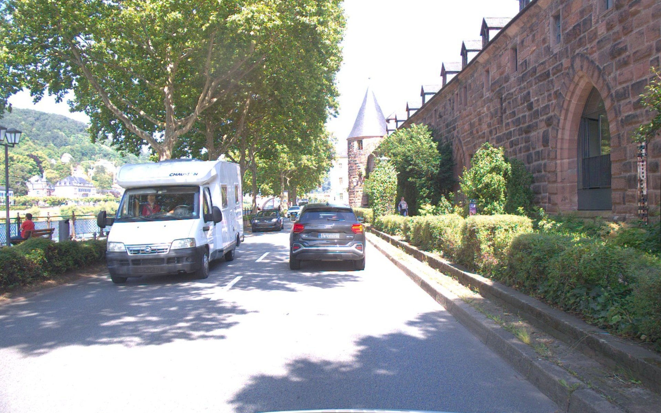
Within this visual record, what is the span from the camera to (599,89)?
17730 mm

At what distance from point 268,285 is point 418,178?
27.2m

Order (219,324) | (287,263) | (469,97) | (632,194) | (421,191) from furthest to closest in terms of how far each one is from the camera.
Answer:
(421,191) → (469,97) → (632,194) → (287,263) → (219,324)

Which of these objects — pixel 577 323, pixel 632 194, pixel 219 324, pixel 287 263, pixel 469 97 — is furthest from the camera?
pixel 469 97

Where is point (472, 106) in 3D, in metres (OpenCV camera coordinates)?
(7.88, -5.29, 31.97)

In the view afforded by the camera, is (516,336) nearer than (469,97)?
Yes

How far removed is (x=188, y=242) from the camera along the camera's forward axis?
11.6 metres

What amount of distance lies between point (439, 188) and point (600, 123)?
17582 millimetres

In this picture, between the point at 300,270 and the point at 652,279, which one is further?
the point at 300,270

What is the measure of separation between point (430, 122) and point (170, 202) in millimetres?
30961

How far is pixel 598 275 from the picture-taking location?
5.44m

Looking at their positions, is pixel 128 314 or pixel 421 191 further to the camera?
pixel 421 191

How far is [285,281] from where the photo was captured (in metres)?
11.0

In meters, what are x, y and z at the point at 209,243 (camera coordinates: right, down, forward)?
(-2.73, 0.82, 12.04)

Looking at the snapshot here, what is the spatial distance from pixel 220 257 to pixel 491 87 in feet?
64.3

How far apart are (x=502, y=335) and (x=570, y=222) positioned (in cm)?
1540

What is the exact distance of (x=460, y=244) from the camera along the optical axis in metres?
10.6

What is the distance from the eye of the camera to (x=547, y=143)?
21.7 m

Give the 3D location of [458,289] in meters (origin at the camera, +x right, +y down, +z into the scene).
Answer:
(1.96, 1.31, 8.86)

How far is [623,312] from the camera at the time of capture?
5069mm

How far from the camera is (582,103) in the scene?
65.6 feet

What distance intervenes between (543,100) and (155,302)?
18099mm

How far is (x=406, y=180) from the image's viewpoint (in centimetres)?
3812
